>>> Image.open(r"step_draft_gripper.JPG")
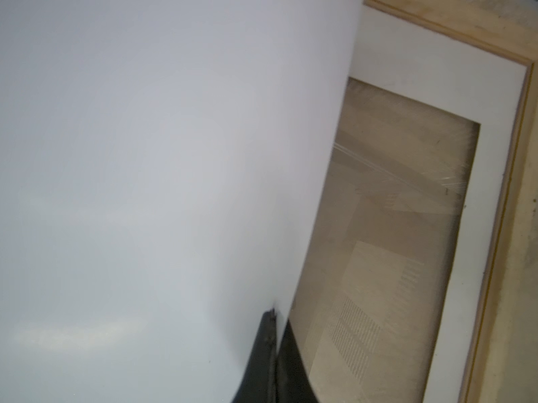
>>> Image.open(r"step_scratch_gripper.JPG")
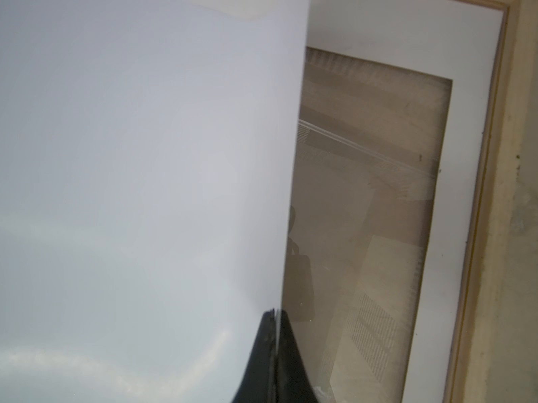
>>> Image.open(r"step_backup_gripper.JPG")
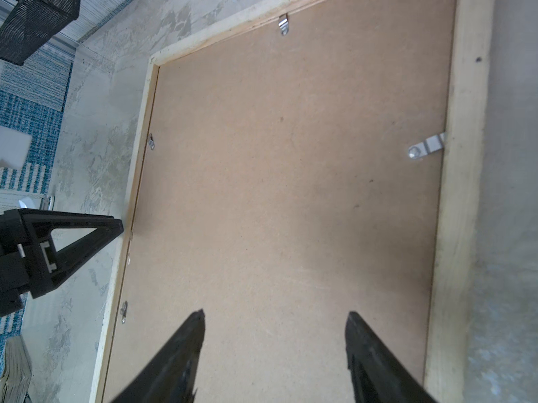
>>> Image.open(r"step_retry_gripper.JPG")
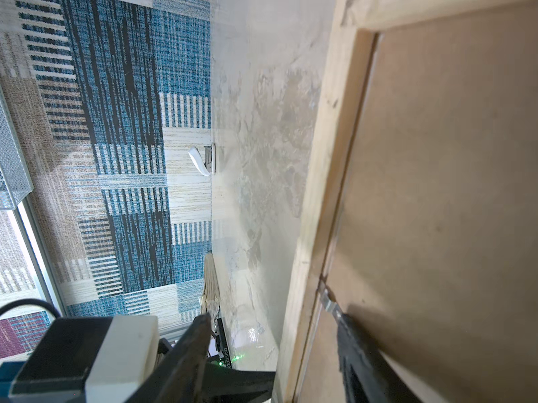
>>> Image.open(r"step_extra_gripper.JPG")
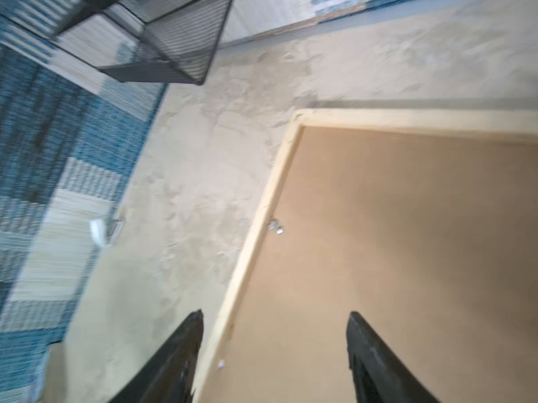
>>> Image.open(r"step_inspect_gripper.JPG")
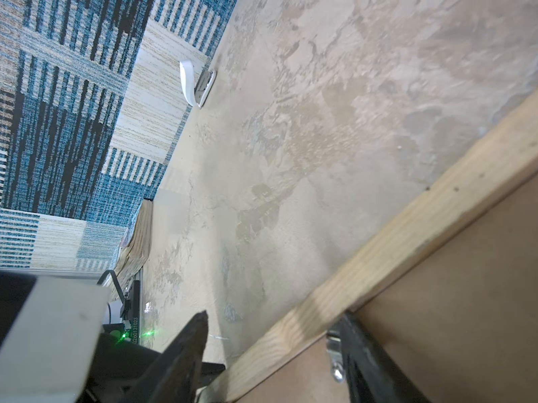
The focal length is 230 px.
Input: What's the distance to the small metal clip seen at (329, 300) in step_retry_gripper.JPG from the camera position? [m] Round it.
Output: 0.11
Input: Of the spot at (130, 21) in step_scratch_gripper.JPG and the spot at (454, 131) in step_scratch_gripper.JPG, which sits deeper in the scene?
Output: spot at (454, 131) in step_scratch_gripper.JPG
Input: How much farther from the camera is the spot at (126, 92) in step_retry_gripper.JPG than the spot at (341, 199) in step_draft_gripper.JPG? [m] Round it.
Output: 0.32
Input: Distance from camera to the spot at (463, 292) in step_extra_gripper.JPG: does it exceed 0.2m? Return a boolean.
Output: False
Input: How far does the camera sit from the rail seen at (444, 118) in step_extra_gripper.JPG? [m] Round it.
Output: 0.17
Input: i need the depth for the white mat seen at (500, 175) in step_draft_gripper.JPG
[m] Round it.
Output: 0.17
